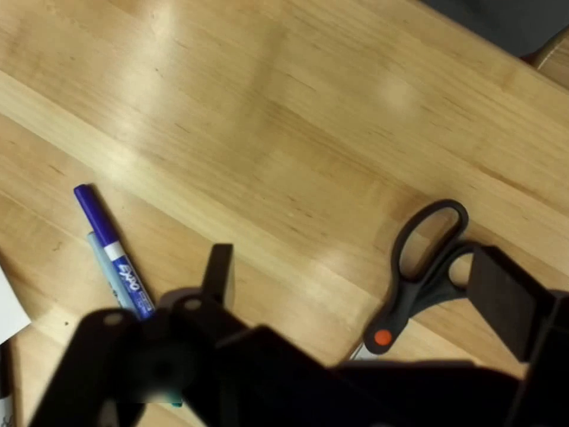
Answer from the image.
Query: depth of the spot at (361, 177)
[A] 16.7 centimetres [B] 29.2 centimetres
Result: B
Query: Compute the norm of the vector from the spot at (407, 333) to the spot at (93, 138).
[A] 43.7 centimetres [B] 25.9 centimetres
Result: B
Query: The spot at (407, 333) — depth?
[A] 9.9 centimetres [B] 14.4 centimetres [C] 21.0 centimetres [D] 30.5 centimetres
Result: D
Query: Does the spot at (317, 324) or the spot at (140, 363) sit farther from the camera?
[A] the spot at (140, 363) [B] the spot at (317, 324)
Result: B
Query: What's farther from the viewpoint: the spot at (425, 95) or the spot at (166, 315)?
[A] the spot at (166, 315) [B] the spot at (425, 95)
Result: B
